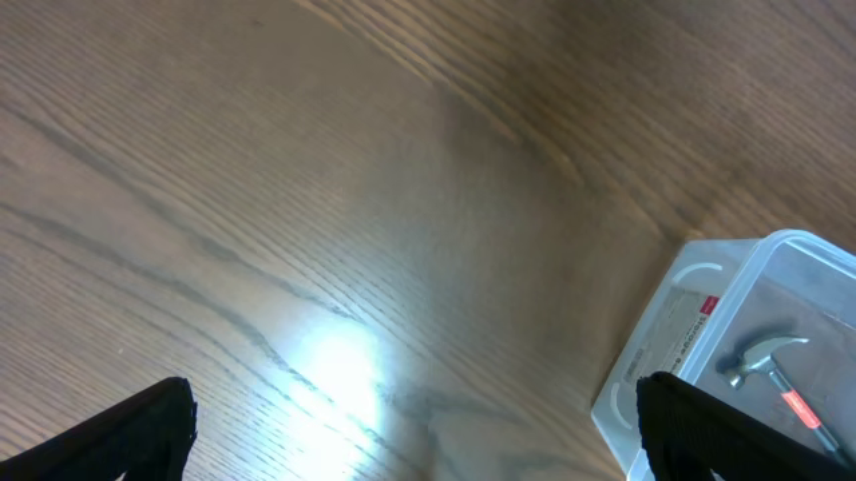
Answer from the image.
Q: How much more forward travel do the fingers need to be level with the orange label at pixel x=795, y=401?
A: 6.9 inches
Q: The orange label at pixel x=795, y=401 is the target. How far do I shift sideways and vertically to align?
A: right: 11.2 inches; down: 7.4 inches
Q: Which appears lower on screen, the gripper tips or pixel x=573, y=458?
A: pixel x=573, y=458
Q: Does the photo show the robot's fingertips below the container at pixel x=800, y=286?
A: yes
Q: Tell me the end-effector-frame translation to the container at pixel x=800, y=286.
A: right: 11.2 inches; down: 4.1 inches; forward: 8.3 inches
